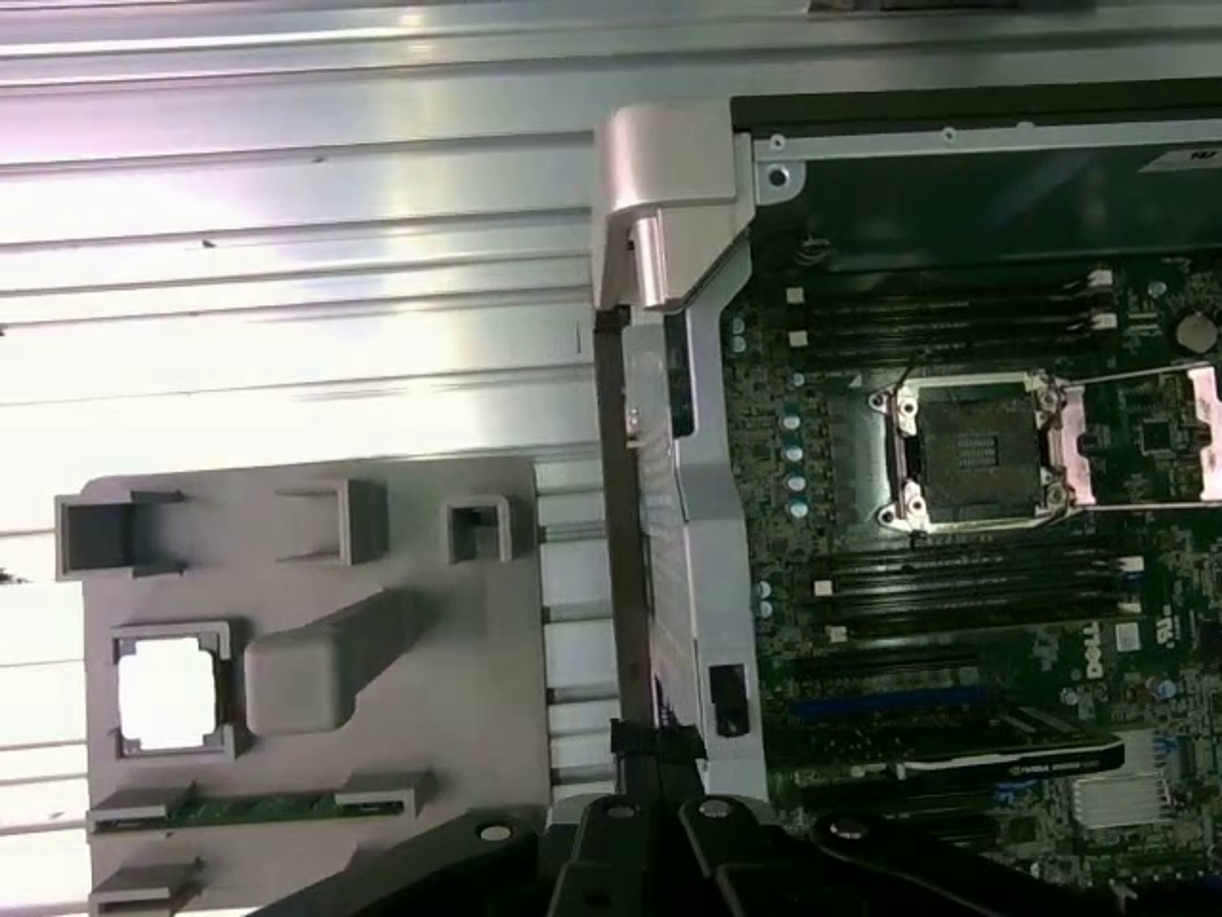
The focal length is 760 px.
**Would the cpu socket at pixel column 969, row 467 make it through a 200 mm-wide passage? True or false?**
true

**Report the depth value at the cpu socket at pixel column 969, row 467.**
roughly 36.2 cm

